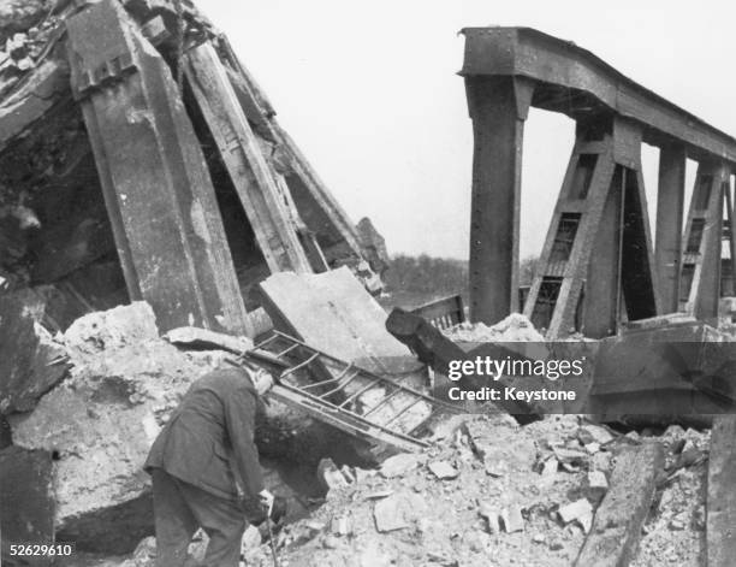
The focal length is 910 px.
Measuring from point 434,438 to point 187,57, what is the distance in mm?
4346

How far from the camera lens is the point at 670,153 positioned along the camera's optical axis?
8469 millimetres

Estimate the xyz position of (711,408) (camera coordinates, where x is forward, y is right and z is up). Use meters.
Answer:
(4.75, 1.79, -0.65)

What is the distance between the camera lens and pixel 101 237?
26.5 feet

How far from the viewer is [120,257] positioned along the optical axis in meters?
6.97

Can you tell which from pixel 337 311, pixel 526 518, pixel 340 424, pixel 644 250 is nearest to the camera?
pixel 526 518

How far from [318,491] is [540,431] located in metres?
1.57

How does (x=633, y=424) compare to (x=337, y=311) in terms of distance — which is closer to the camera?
(x=633, y=424)

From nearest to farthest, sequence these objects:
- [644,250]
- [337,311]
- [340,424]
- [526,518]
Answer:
[526,518]
[340,424]
[337,311]
[644,250]

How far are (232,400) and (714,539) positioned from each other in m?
2.05

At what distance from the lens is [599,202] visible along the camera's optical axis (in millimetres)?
6645

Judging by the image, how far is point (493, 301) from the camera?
20.6 feet

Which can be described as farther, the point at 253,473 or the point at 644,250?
the point at 644,250

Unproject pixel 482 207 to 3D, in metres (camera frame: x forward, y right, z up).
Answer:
(6.13, 0.77, 0.51)

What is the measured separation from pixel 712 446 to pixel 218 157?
204 inches

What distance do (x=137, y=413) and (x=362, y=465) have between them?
129cm

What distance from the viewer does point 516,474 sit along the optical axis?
4211mm

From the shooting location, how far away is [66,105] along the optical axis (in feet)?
23.9

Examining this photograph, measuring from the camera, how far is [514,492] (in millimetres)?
4098

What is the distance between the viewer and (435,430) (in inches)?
200

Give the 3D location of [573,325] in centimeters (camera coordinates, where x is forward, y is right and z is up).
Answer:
(673, 151, -31)

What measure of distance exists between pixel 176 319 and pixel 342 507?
2814 mm

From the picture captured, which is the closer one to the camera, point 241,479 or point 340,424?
point 241,479
